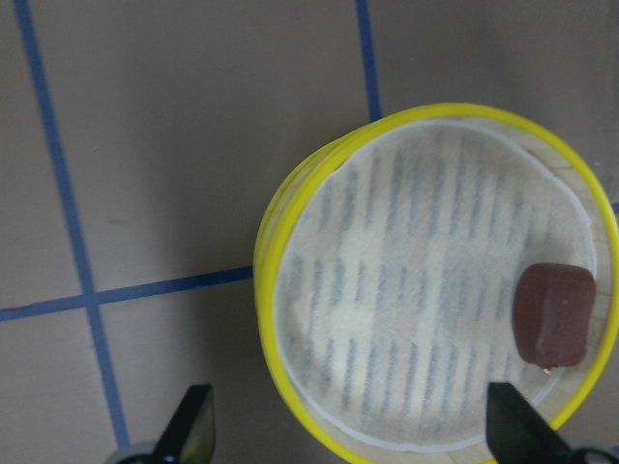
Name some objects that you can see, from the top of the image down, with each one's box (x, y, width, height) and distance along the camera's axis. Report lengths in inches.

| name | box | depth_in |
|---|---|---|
| yellow rimmed container | [253, 103, 366, 360] | 9.3 |
| white paper towel | [275, 119, 320, 333] | 11.3 |
| dark red block | [513, 263, 83, 105] | 10.3 |

